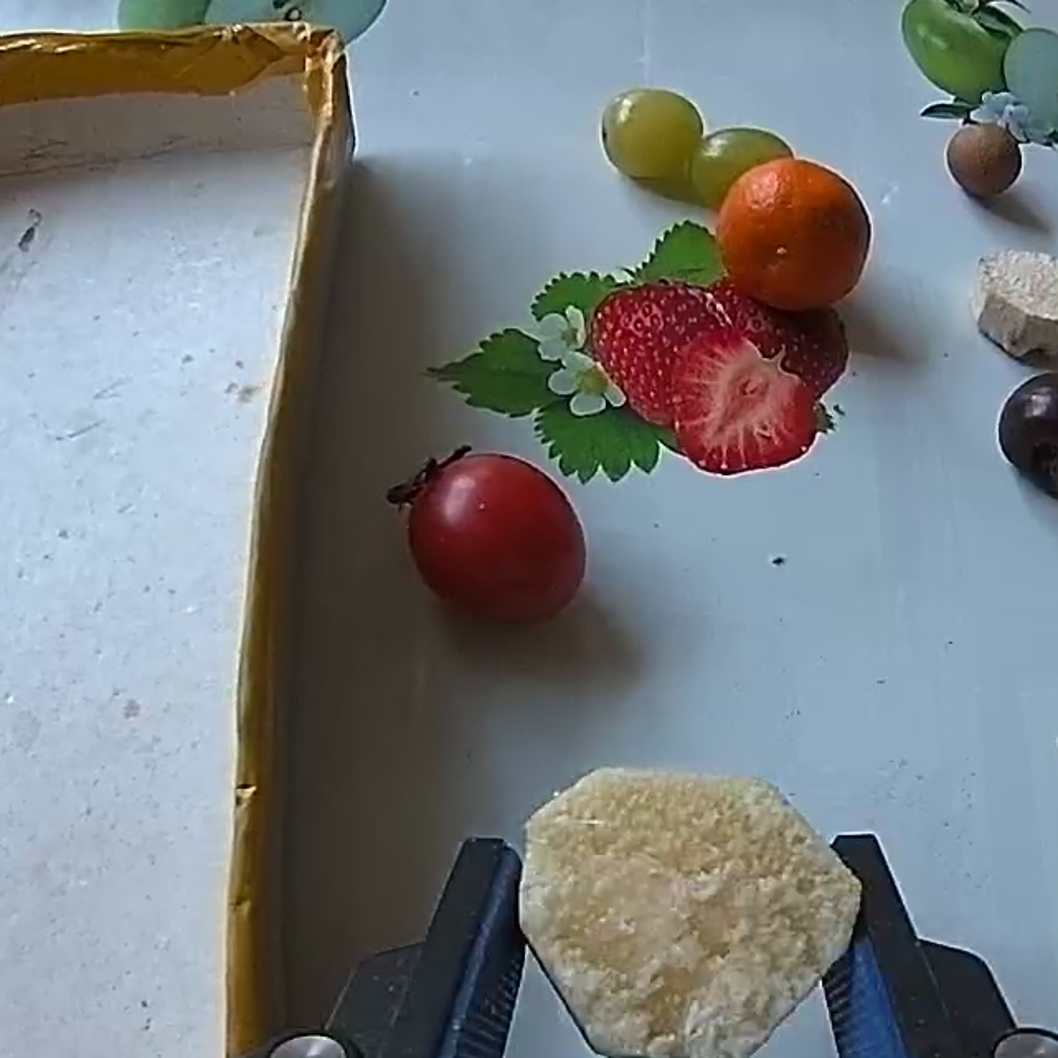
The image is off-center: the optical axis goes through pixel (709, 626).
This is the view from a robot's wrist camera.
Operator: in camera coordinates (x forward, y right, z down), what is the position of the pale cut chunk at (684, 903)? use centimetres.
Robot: (9.9, 0.2, 3.0)
